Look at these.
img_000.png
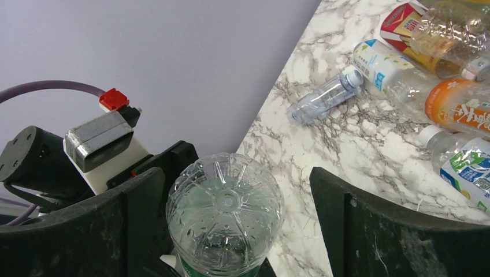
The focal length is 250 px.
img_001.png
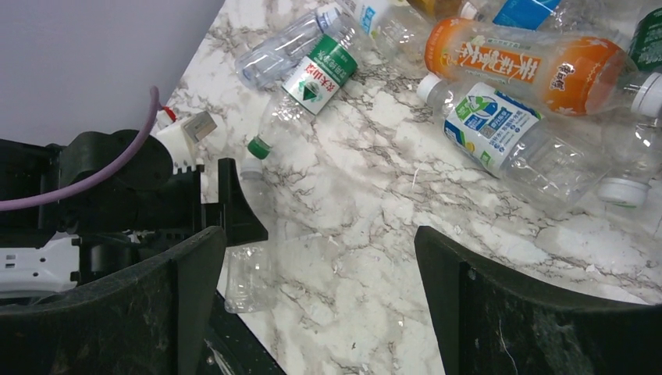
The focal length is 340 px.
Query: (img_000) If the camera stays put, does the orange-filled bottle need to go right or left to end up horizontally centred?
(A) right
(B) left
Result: (B) left
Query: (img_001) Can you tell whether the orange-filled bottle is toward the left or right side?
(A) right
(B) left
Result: (A) right
